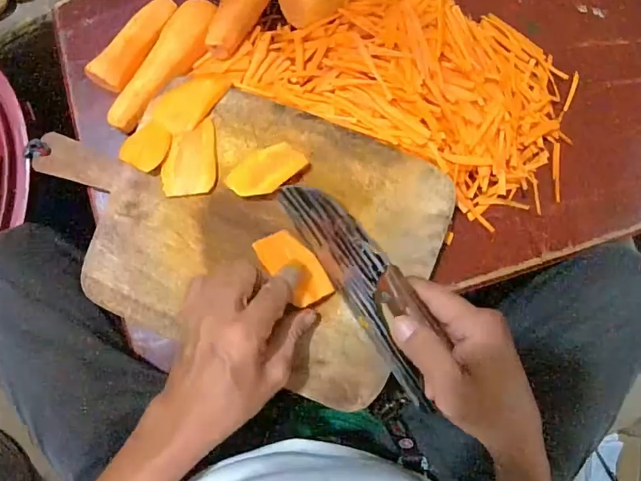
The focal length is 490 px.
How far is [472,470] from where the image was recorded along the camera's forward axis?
0.421m

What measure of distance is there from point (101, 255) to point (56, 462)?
8.07 inches

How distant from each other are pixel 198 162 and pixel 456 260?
0.252 metres

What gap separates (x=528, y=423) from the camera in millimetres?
317

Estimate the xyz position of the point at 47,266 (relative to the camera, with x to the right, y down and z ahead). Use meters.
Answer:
(-0.260, 0.020, 0.419)

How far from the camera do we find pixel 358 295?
409mm

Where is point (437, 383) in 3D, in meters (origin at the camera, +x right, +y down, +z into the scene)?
(0.083, 0.095, 0.320)

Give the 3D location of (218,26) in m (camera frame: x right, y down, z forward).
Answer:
(-0.088, -0.206, 0.428)

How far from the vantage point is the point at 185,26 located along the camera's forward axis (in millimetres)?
430

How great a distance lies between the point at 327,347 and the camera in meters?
0.417

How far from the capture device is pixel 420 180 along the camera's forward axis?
433mm

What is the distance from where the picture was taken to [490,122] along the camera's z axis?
0.441 meters

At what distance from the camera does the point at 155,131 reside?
422 millimetres

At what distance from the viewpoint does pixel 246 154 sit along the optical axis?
0.430 m
